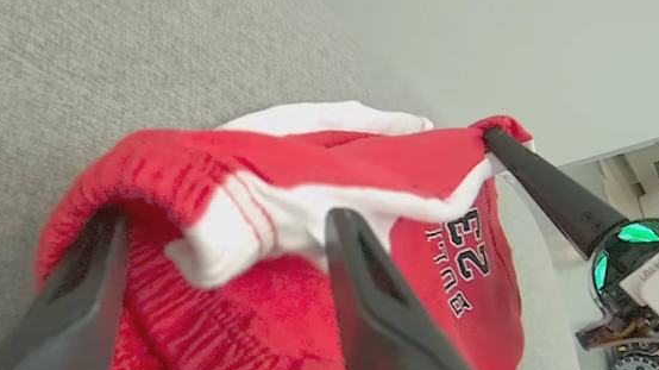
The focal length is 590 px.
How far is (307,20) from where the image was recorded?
32.1 cm

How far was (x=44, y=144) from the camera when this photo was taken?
0.459 ft

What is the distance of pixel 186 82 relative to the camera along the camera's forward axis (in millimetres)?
198

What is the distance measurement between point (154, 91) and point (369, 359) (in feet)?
0.42

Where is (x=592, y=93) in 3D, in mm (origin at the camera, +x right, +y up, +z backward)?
(382, 136, -948)

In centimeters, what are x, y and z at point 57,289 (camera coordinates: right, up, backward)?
(-3.8, -1.5, -7.7)

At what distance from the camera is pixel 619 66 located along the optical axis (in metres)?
0.89

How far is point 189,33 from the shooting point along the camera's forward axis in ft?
0.69

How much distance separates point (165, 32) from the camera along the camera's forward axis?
0.20 meters

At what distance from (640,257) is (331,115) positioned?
0.16 m

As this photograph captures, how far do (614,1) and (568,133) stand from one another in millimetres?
309

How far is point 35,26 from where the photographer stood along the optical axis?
148 mm

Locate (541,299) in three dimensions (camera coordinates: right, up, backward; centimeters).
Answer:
(18.3, -10.1, -55.2)

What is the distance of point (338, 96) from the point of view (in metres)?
0.31

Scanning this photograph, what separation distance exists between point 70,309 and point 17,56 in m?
0.10

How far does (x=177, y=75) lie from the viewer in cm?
19.5

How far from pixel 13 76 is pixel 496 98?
0.88m
